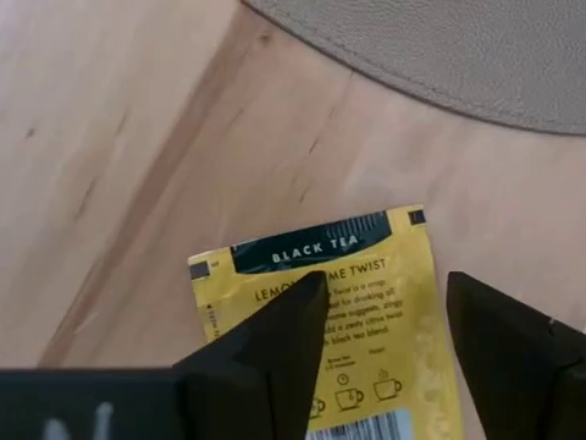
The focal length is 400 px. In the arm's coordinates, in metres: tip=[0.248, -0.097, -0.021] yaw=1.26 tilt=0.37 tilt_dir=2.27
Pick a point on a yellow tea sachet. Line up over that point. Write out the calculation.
Yellow tea sachet: pixel (360, 275)
Spot straight below the gripper: (387, 292)
Error right in the picture: about -0.009 m
Error up in the picture: about 0.006 m
Picture right, in the arm's axes = (cos(yaw), sin(yaw)) = (cos(1.26), sin(1.26)) = (0.306, 0.952)
Picture up, in the arm's axes = (-sin(yaw), cos(yaw)) = (-0.952, 0.306)
Move = error right * picture right + error up * picture up = -0.009 * (0.306, 0.952) + 0.006 * (-0.952, 0.306) = (-0.008, -0.007) m
Goal = tip + move = (0.248, -0.097) + (-0.008, -0.007) = (0.240, -0.104) m
Distance to move = sqrt((-0.008)^2 + (-0.007)^2) = 0.011 m
Lined up before moving (within 0.02 m)? 0.011 < 0.02, so yes
